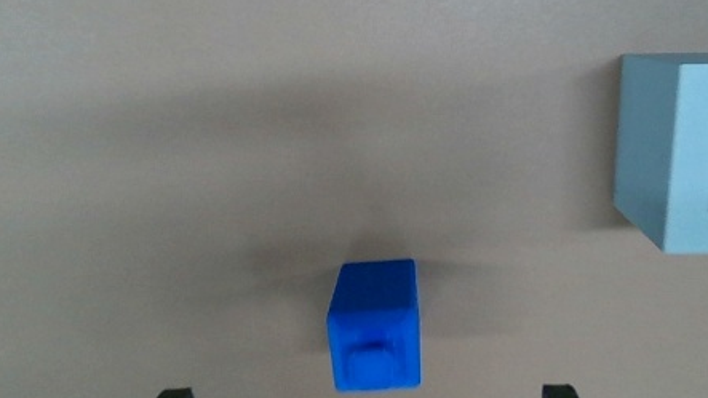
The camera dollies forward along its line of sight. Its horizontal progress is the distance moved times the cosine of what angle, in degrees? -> roughly 72 deg
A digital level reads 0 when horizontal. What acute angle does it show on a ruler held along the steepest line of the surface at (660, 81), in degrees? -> roughly 90 deg
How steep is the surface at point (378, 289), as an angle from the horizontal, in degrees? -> roughly 89 deg
